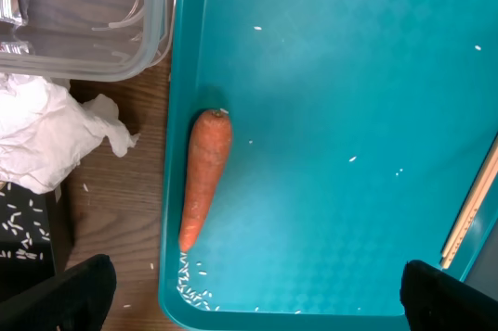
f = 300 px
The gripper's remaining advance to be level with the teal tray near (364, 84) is 16.4 centimetres.
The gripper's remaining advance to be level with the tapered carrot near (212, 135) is 12.4 centimetres.
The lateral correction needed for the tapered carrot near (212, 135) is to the left.
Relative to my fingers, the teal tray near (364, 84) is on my right.
